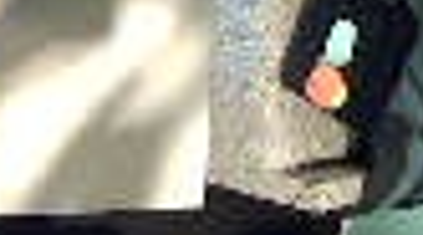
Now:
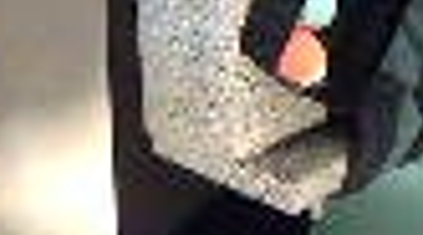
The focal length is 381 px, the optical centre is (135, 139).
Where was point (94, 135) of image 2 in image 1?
[204, 51]
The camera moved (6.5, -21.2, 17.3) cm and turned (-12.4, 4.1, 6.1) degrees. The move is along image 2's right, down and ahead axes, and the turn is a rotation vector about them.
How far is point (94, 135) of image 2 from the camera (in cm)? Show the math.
In image 1: (204, 51)
Lens distortion: small
Corrected for the turn = (204, 51) rotated by (12.4, -4.1, -6.1) degrees = (165, -47)
Disparity in y = -47 − 135 = -182 px
Pixels from centre = -47 − 139 = -186 px
Depth = (focal length × move down − pixels from centre × move ahead) ÷ disparity = (381 × (-21.2) − (-186) × 17.3) ÷ (-182) = (-8077.2 − (-3217.8)) ÷ (-182) = -4859.4 ÷ (-182) = 26.7 cm
